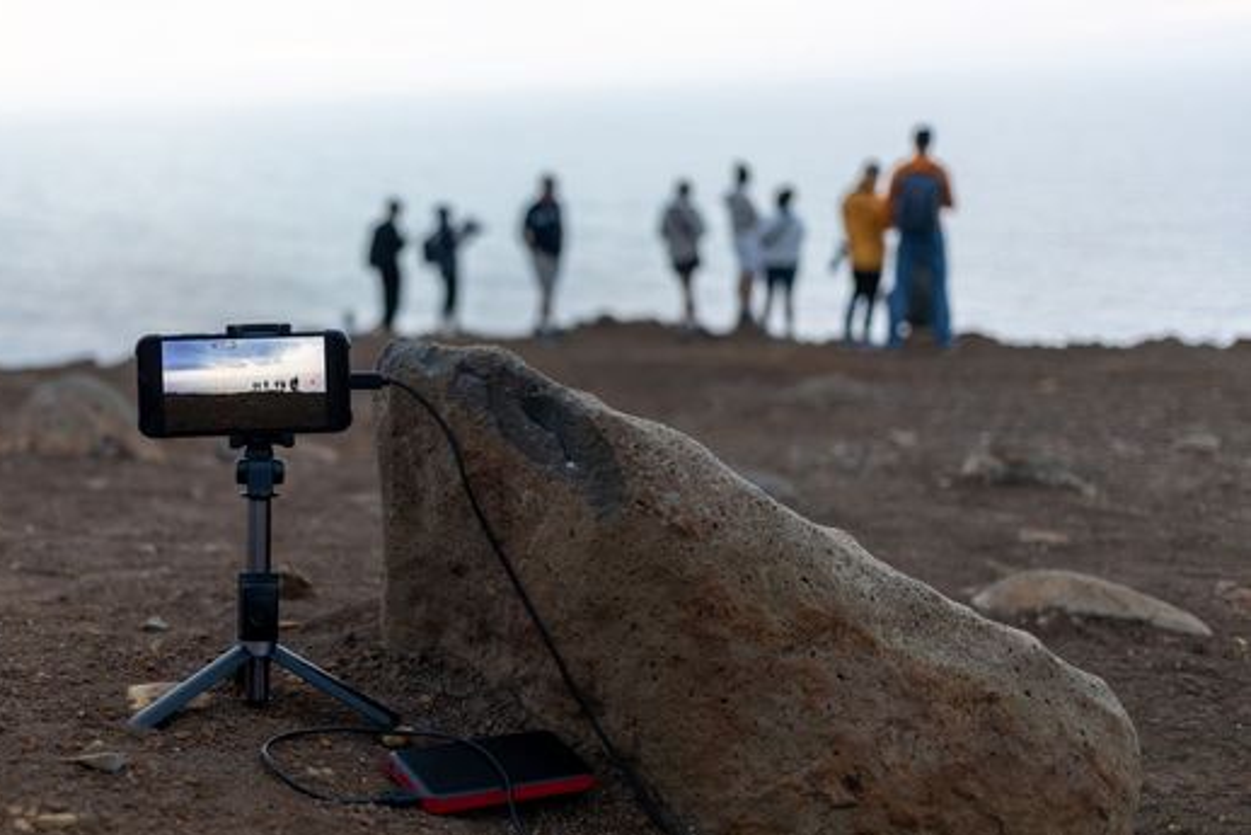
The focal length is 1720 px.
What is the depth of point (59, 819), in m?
4.45
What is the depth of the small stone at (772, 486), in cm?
1126.6
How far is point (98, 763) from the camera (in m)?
4.86
